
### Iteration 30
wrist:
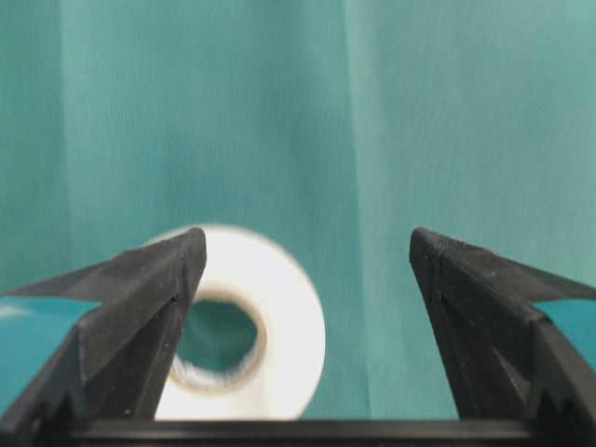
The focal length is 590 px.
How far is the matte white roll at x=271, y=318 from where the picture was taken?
0.205m

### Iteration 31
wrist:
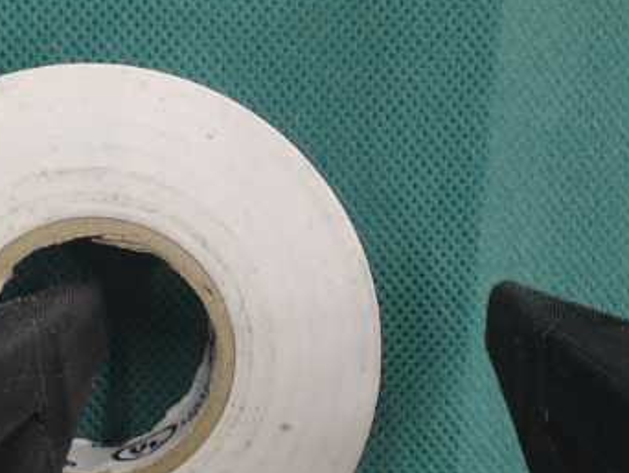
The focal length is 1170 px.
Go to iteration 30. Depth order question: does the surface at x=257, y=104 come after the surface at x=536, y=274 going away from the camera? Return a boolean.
true

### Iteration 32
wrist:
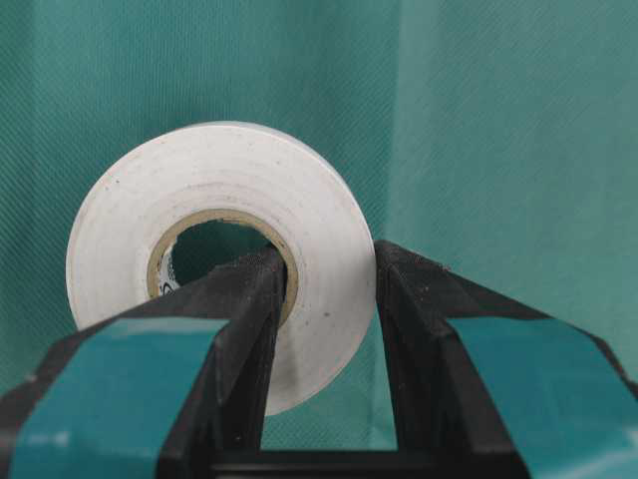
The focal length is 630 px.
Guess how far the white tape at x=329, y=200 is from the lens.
0.144m
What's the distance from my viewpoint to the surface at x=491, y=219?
0.212m
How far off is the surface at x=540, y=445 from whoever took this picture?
0.071m
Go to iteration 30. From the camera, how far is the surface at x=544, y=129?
0.238m
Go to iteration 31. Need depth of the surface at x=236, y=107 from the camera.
0.156m
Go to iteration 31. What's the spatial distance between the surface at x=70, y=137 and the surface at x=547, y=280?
0.076m
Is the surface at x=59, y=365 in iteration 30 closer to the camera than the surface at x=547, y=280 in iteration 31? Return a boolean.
true
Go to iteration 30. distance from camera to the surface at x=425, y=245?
0.154m
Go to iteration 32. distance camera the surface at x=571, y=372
0.081m
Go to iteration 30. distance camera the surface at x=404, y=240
0.228m
